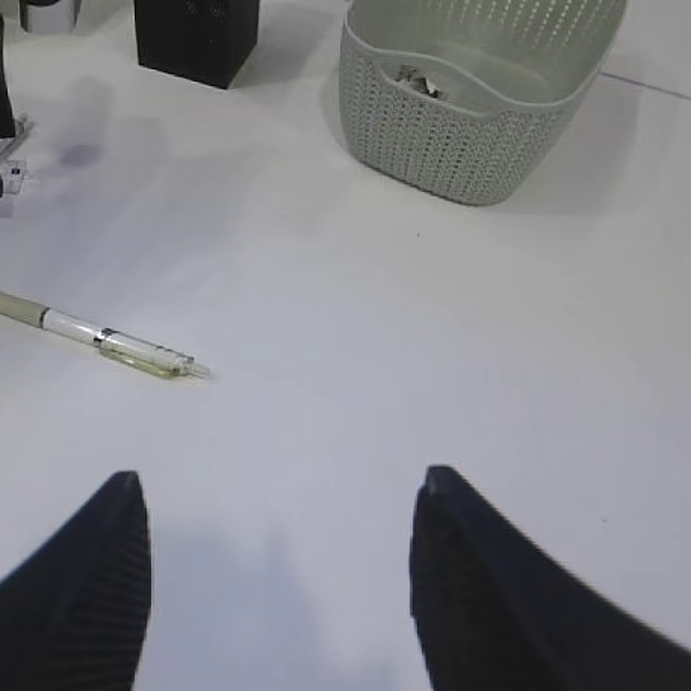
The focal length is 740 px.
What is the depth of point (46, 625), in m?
0.076
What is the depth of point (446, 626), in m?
0.101
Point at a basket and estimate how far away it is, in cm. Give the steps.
Location: (461, 89)
Edges: (340, 102), (579, 102)
Span in pixels = 579 - 340 = 239 px
Actual span: about 14.5 cm
Depth = focal length * actual span / span in pixels = 740 * 14.5 / 239 = 44.9 cm
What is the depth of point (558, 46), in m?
0.567
